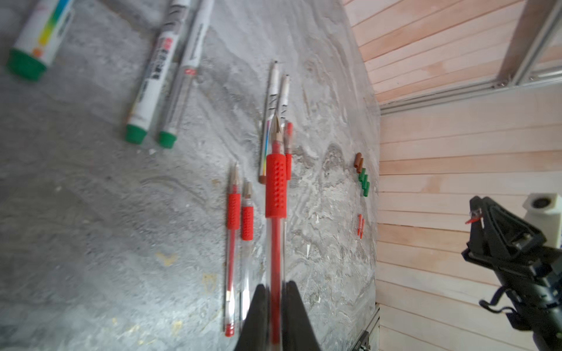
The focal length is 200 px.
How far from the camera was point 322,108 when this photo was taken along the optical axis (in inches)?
12.93

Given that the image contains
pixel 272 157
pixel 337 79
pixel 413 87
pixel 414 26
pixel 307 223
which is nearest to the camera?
pixel 272 157

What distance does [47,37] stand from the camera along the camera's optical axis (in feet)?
0.28

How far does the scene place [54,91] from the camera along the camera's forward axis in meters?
0.09

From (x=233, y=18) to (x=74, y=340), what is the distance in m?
0.23

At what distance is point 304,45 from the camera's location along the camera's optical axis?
285mm

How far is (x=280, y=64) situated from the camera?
23.7cm

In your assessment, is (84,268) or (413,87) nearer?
(84,268)

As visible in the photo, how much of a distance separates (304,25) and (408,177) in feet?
2.20

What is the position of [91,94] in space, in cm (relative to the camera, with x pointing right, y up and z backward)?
(-9.6, 4.1, -10.2)

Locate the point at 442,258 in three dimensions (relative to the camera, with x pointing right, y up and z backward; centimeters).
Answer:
(54.8, -24.4, -64.9)

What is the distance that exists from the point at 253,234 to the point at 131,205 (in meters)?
0.10

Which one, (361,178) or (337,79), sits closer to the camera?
(337,79)

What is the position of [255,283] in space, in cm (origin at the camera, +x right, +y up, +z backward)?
(-2.1, -9.8, -19.9)

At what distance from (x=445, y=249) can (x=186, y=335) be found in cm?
81.0

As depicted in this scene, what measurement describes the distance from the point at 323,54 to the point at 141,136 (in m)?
0.33

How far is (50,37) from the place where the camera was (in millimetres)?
85

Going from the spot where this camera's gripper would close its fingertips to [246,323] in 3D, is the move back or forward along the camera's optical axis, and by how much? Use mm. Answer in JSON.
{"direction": "back", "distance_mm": 27}

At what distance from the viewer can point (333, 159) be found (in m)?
0.37

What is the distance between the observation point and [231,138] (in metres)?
0.18

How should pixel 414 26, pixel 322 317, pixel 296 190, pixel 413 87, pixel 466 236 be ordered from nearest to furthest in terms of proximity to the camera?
pixel 296 190
pixel 322 317
pixel 414 26
pixel 466 236
pixel 413 87

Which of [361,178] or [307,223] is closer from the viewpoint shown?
[307,223]

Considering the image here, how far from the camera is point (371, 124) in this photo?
0.63 m

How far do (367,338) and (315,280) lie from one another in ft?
1.32

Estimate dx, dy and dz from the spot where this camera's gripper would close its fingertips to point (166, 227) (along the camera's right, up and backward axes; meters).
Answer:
(-0.073, 0.021, -0.036)

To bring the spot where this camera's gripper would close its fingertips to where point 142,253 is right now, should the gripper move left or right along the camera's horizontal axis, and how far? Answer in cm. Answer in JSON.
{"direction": "left", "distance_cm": 8.2}

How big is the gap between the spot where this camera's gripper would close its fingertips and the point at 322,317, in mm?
291
